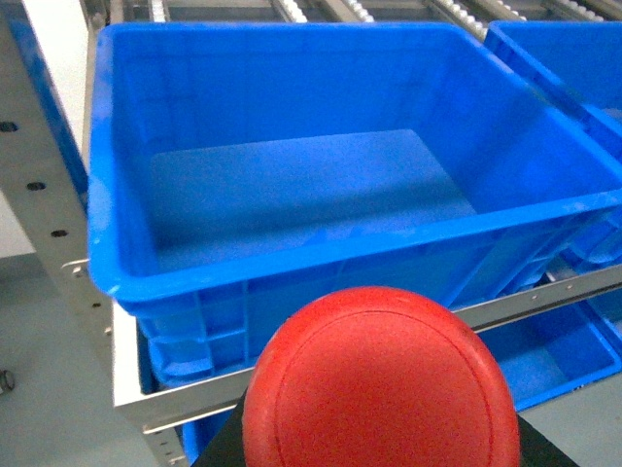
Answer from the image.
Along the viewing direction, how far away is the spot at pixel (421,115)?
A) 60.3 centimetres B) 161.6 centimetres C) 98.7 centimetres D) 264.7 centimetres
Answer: A
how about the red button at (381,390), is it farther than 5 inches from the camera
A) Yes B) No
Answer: B
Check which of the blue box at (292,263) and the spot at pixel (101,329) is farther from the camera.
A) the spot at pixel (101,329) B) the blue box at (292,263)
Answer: A
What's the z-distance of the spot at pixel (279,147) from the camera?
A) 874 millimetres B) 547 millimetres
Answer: B
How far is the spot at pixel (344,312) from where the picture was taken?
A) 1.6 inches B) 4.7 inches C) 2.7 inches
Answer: C
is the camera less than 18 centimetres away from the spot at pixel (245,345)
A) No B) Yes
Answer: A
